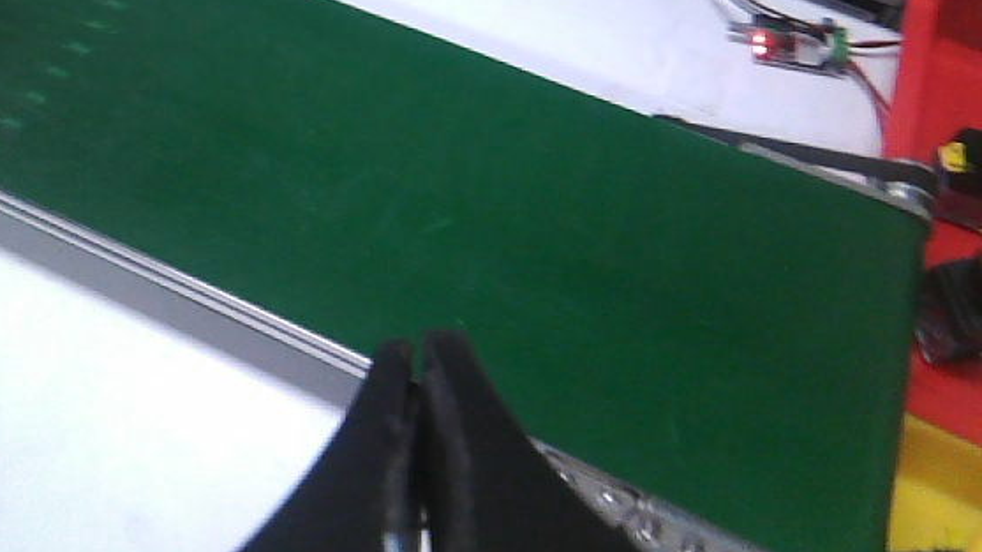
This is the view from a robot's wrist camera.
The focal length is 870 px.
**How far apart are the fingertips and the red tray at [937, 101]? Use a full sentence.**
The red tray at [937, 101] sits 438 mm from the gripper's fingertips.

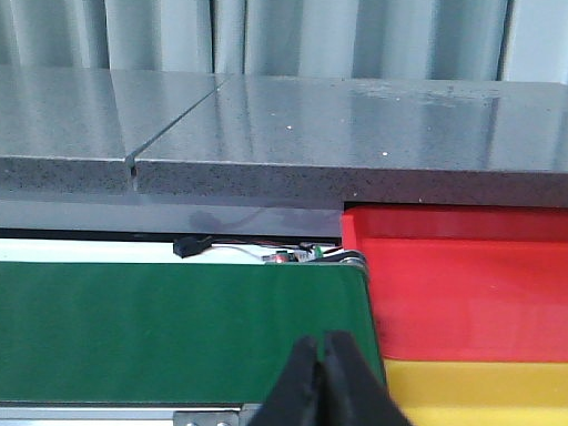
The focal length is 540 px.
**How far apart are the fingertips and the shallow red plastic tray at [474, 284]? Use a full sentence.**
The shallow red plastic tray at [474, 284] sits 431 mm from the gripper's fingertips.

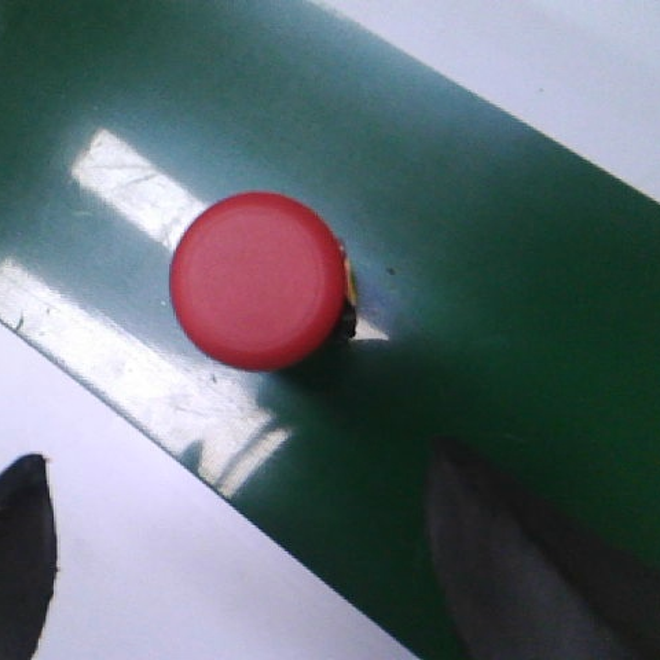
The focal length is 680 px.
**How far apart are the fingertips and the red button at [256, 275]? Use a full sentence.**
The red button at [256, 275] sits 39 mm from the gripper's fingertips.

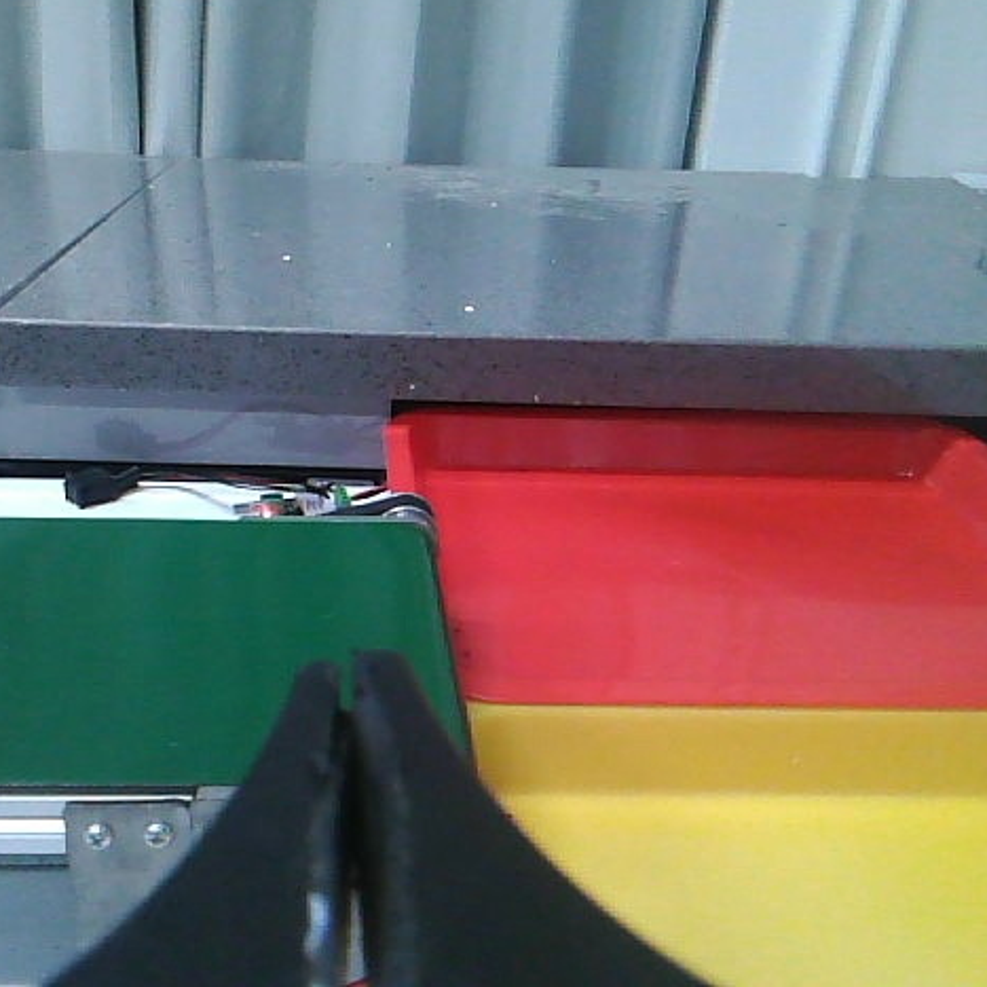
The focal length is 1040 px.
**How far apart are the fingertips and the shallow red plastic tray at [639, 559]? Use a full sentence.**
The shallow red plastic tray at [639, 559] sits 431 mm from the gripper's fingertips.

